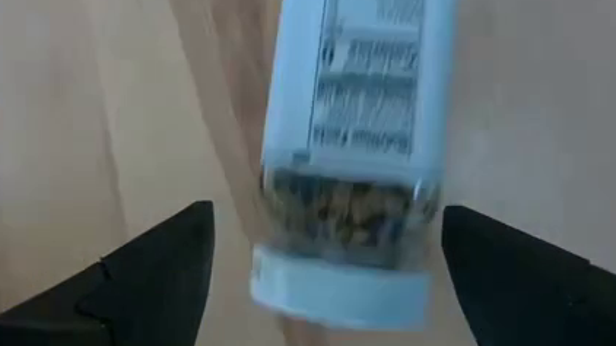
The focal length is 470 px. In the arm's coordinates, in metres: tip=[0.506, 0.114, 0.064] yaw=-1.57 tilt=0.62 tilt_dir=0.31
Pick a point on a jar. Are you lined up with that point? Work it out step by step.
Jar: at (365, 35)
Where the gripper would land, going straight down: (330, 223)
Error right in the picture ≈ 0.011 m
Error up in the picture ≈ 0.041 m
Picture right, in the arm's axes = (cos(yaw), sin(yaw)) = (cos(-1.57), sin(-1.57)) = (0.001, -1.000)
Picture up, in the arm's axes = (-sin(yaw), cos(yaw)) = (1.000, 0.001)
Move = error right × picture right + error up × picture up = 0.011 × (0.001, -1.000) + 0.041 × (1.000, 0.001) = (0.041, -0.011) m
Goal = tip + move = (0.506, 0.114) + (0.041, -0.011) = (0.547, 0.103) m
Distance to move = √(0.041² + (-0.011)²) = 0.042 m
Lined up (within 0.02 m)? 0.042 ≥ 0.02, so no
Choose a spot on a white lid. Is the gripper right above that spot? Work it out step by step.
White lid: at (352, 297)
Where the gripper would land, going straight down: (330, 223)
Error right in the picture ≈ 0.005 m
Error up in the picture ≈ -0.016 m
Picture right, in the arm's axes = (cos(yaw), sin(yaw)) = (cos(-1.57), sin(-1.57)) = (0.001, -1.000)
Picture up, in the arm's axes = (-sin(yaw), cos(yaw)) = (1.000, 0.001)
Move = error right × picture right + error up × picture up = 0.005 × (0.001, -1.000) + (-0.016) × (1.000, 0.001) = (-0.016, -0.005) m
Goal = tip + move = (0.506, 0.114) + (-0.016, -0.005) = (0.490, 0.109) m
Distance to move = √((-0.016)² + (-0.005)²) = 0.017 m
Lined up (within 0.02 m)? 0.017 < 0.02, so yes
